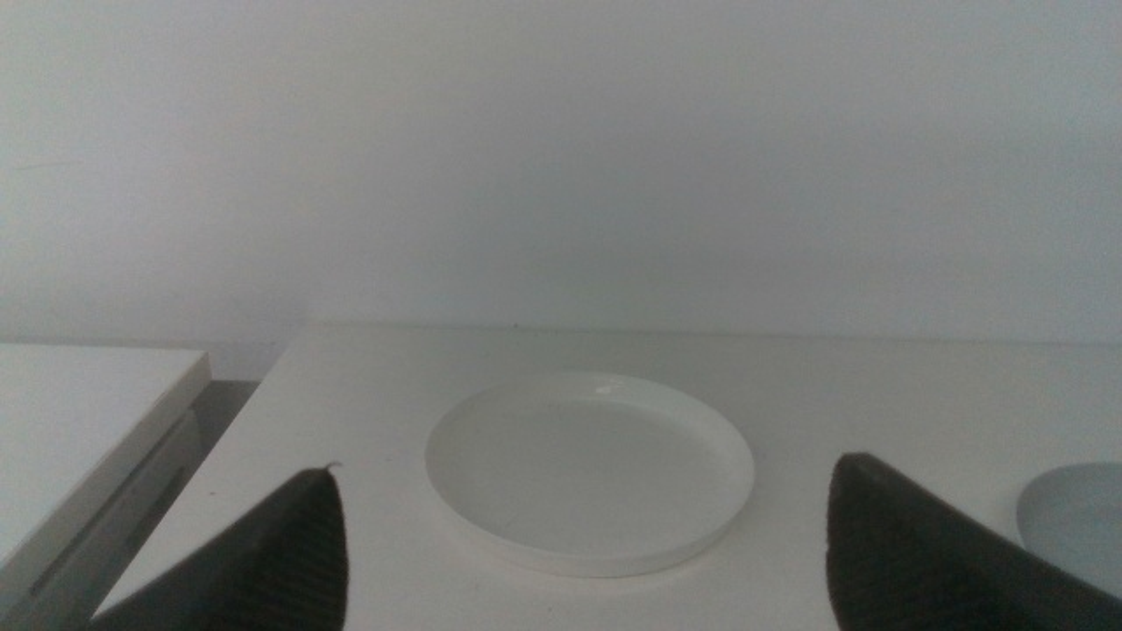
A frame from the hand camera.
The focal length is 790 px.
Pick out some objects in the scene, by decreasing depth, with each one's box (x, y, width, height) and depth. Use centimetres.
- white cabinet: [0, 345, 210, 284]; 50.4 cm
- white round plate: [426, 372, 328, 205]; 47.2 cm
- white round plate: [1017, 463, 105, 135]; 44.1 cm

